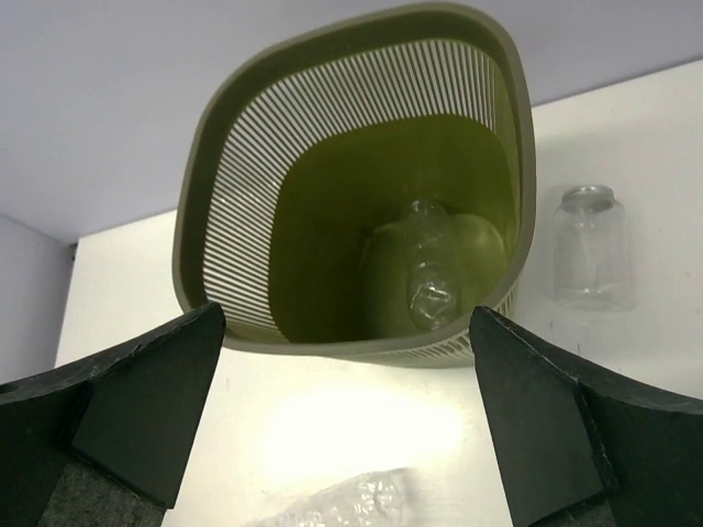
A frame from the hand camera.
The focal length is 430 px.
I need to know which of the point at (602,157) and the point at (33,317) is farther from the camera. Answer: The point at (33,317)
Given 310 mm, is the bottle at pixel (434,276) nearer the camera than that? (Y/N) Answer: N
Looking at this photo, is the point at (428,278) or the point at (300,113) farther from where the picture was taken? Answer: The point at (428,278)
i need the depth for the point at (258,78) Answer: 358 mm
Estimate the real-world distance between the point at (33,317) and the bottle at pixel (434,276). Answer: 756 mm
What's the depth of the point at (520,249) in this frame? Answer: 229 mm
